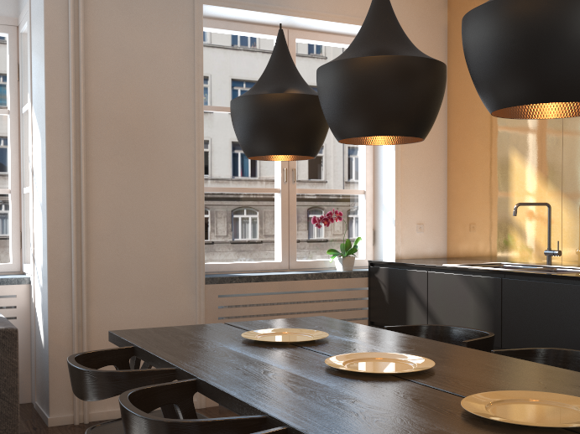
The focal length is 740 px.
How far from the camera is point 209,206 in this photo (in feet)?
171

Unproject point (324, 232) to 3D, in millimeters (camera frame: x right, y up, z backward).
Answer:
(2456, -1124, -53119)

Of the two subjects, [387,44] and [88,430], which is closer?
[387,44]

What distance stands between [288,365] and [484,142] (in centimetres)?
317

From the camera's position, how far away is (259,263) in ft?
16.4

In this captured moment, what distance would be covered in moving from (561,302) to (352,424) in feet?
7.36

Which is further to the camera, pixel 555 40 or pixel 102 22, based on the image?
pixel 102 22

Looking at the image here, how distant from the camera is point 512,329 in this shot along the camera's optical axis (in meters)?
3.92

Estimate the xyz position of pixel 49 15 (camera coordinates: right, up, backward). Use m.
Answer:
(-1.35, 1.13, -4.16)

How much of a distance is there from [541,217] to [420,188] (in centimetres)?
96

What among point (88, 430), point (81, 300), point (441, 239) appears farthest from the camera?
point (441, 239)

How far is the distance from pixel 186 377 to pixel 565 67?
1434 mm

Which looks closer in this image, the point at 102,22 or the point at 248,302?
the point at 102,22

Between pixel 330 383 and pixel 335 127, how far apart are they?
0.79 m

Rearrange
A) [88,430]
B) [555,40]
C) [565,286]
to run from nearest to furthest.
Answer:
[555,40]
[88,430]
[565,286]

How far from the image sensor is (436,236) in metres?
5.42

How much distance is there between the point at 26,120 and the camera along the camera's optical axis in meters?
13.9

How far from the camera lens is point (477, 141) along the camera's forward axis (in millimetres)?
5190

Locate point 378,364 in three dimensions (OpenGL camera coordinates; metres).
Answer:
(0.29, -0.49, -2.44)

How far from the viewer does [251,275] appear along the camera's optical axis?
15.6 feet

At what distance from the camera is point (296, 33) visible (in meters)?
5.16

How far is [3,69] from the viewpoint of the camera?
5468cm

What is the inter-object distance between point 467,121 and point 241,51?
1939 inches
